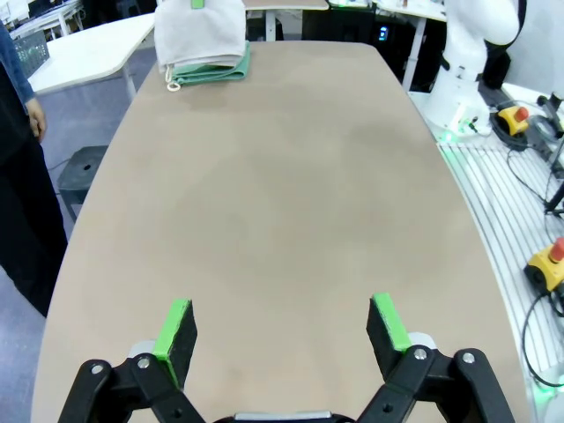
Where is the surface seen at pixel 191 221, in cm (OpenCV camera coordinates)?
(-12.0, 0.6, 41.8)

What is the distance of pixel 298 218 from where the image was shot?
422 mm

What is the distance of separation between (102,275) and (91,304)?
0.04 meters

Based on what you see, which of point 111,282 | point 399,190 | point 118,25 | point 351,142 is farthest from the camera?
point 118,25

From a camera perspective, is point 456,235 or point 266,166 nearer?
point 456,235

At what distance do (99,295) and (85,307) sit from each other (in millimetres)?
24

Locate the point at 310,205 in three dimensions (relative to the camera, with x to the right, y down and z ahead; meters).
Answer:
(0.040, -0.016, 0.435)

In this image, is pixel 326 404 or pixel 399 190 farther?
pixel 399 190

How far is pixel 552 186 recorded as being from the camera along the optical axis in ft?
2.17

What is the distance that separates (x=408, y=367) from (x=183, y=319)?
3.24 inches

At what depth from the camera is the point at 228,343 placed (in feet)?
1.05

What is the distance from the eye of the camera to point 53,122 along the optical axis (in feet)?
7.00

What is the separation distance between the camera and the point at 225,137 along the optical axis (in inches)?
20.71

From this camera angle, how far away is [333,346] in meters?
0.32

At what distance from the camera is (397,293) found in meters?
0.35

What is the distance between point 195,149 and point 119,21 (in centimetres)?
110.1

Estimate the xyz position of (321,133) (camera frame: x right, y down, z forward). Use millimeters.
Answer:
(69, -144, 533)

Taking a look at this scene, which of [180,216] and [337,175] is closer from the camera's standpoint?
[180,216]

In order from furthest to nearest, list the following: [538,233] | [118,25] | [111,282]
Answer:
[118,25]
[538,233]
[111,282]

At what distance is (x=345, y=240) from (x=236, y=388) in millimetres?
222

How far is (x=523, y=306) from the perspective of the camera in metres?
0.47

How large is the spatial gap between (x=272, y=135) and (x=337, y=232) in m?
0.22

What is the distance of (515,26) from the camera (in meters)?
0.46
